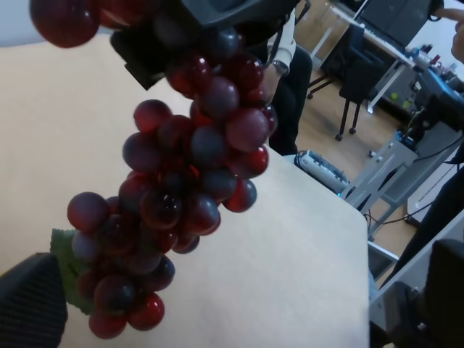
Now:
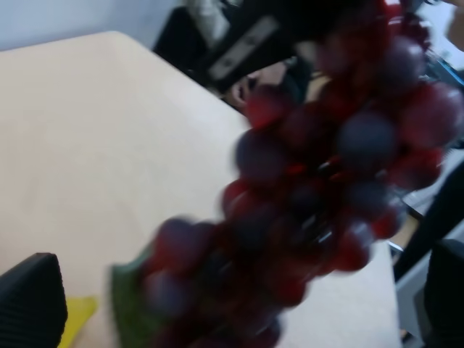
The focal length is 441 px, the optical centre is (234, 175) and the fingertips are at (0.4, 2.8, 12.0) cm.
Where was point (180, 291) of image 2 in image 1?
[89, 244]
